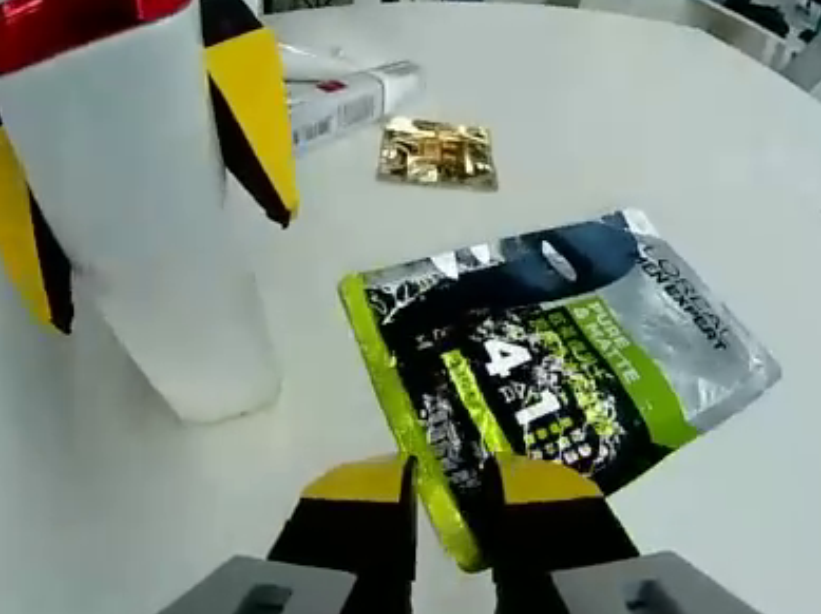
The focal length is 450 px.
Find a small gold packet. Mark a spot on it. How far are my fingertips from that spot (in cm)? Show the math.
Where the fingertips would meet: at (490, 440), depth ≈ 12.8 cm
Small gold packet: at (433, 152), depth ≈ 24.8 cm
Forward = object depth − fingertip depth = 24.8 − 12.8 = 12.0 cm
Right of the fingertips ≈ -2.3 cm
Down from the fingertips ≈ -11.5 cm
Straight-line distance = √(forward² + right² + down²) = √(12.0² + (-2.3)² + (-11.5)²) = 16.8 cm
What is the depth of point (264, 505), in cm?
10.7
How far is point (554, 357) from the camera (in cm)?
15.4
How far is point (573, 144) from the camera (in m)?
0.28
